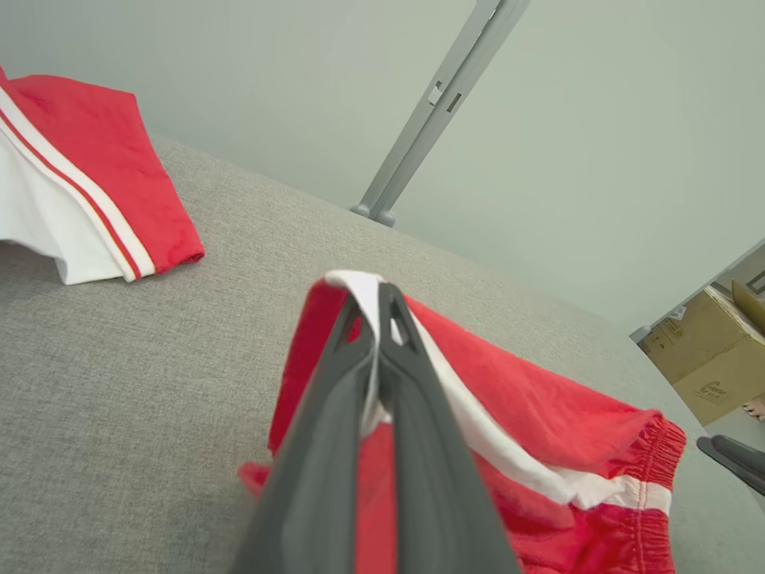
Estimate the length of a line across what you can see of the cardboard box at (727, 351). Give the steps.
True span: about 33.3 cm
Edge pixels: (688, 302), (761, 393)
Span in pixels = sqrt((761 - 688)^2 + (393 - 302)^2) = 117 px
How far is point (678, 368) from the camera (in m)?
1.086
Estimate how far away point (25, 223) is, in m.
0.165
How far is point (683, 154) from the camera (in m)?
0.780
